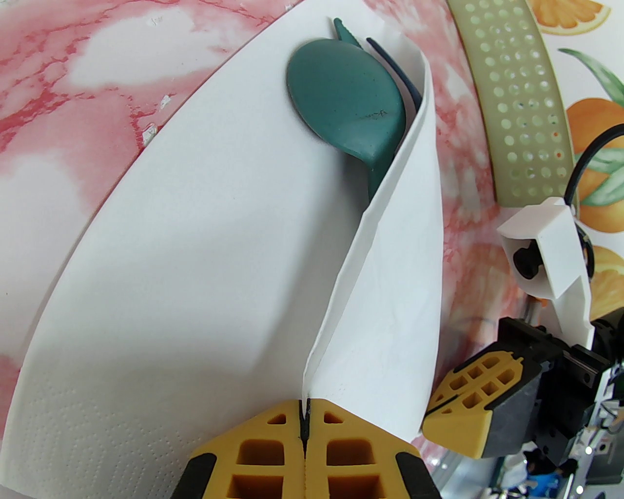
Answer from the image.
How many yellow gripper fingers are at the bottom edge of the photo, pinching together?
There are two yellow fingers at the bottom edge.
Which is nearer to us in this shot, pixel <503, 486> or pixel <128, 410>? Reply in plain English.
Measured from the camera, the closer of pixel <503, 486> and pixel <128, 410> is pixel <128, 410>.
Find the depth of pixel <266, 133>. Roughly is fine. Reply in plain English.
The range from the camera to pixel <266, 133> is 3 inches.
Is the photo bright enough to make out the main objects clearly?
Yes, the scene is well lit and the main objects are easy to see.
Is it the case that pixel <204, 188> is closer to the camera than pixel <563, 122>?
yes
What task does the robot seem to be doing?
Folding a napkin around cutlery
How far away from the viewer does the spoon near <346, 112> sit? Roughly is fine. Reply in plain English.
The distance between the lens and the spoon near <346, 112> is 4 inches.
